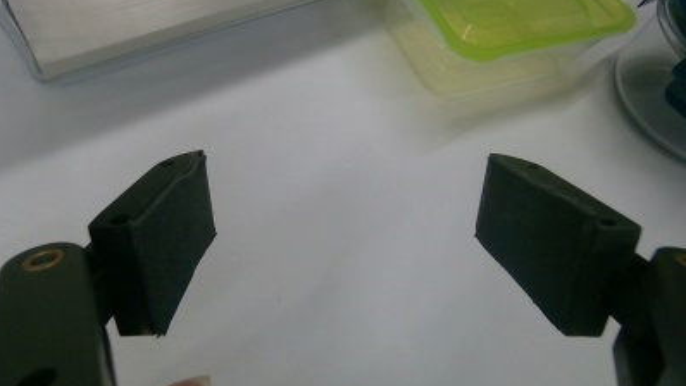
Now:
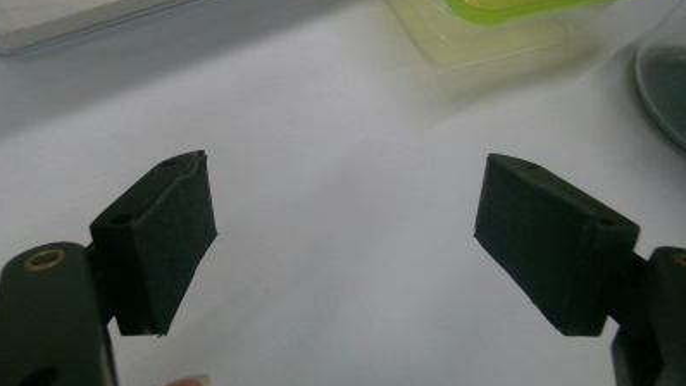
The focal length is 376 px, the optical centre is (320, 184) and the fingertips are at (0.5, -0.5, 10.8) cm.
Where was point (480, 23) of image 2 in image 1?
[475, 59]
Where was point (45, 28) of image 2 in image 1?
[84, 57]
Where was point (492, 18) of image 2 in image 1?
[486, 54]
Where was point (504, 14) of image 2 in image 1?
[498, 52]
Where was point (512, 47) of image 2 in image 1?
[508, 78]
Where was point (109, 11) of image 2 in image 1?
[140, 42]
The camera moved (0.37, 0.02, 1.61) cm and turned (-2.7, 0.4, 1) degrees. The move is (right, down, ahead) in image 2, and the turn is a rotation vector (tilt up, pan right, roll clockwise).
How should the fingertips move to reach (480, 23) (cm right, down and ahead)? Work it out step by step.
Match in image 1: (475, 59)
Lens distortion: small
Corrected for the turn = (475, 59) rotated by (2.7, -0.4, -1) degrees = (472, 37)
Shift in y = 37 − 23 = 14 px
Pixels from centre = 37 − 184 = -147 px
Depth = (focal length × move down − pixels from centre × move ahead) / shift = (376 × 0.02 − (-147) × 1.61) / 14 = (7.52 − (-236.67)) / 14 = 244.19 / 14 = 17.4 cm
Right of the camera = (x − centre x) × depth / focal length = (480 − 320) × 17.4 / 376 = 7.4 cm
Down from the camera = (y − centre y) × depth / focal length = (23 − 184) × 17.4 / 376 = -7.5 cm
Offset = (right, down, depth) − fingertips = (7.4, -7.5, 17.4) − (0.5, -0.5, 10.8) = (6.9, -7.0, 6.6) cm
Between the fingers? no
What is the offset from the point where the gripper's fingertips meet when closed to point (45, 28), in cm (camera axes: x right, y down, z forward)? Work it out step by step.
Match in image 1: (84, 57)
Lens distortion: small
Corrected for the turn = (84, 57) rotated by (2.7, -0.4, -1) degrees = (74, 41)
Shift in x = 74 − 45 = 29 px
Pixels from centre = 74 − 320 = -246 px
Depth = (focal length × move right − pixels from centre × move ahead) / shift = (376 × 0.37 − (-246) × 1.61) / 29 = (139.12 − (-396.06)) / 29 = 535.18 / 29 = 18.5 cm
Right of the camera ≈ -13.7 cm
Down from the camera ≈ -7.8 cm
Offset = (right, down, depth) − fingertips = (-13.7, -7.8, 18.5) − (0.5, -0.5, 10.8) = (-14.2, -7.3, 7.7) cm
Between the fingers? no
